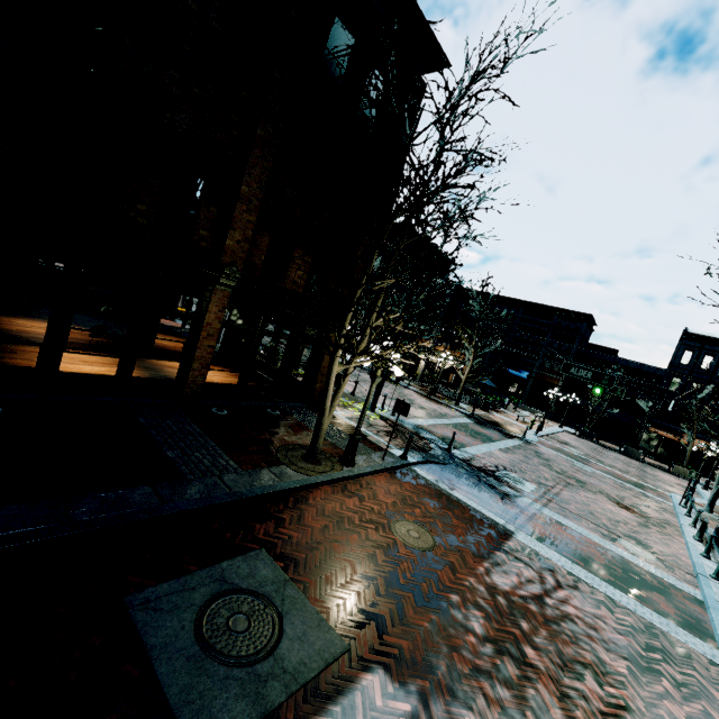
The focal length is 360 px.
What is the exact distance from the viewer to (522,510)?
11328mm

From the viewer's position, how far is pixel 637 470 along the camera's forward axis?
26.6m

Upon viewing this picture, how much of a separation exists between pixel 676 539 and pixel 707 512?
888cm

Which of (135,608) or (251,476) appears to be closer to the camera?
(135,608)

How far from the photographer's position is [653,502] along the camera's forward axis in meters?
18.2

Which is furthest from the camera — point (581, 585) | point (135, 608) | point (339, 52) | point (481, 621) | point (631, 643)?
point (339, 52)

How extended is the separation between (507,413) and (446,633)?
3004cm

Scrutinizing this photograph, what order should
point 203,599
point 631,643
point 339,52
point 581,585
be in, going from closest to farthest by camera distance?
point 203,599 < point 631,643 < point 581,585 < point 339,52

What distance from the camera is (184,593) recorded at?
15.3 feet

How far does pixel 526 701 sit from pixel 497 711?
0.58 m

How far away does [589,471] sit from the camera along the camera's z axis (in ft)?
67.3

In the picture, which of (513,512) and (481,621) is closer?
(481,621)

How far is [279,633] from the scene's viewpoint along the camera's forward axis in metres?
4.56

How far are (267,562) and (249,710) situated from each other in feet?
6.89

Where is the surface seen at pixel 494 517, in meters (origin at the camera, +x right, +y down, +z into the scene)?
(3.82, 4.45, 10.13)

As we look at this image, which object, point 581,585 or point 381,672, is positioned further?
point 581,585

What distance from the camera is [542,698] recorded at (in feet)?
16.1

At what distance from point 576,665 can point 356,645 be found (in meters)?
3.75

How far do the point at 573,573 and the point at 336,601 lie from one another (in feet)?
21.0

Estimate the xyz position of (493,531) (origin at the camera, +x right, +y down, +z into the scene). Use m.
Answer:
(3.46, 4.44, 9.26)

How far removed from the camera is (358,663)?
4.52 m

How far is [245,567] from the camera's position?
17.7ft

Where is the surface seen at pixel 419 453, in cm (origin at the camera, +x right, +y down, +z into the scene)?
(220, 344, 1319)
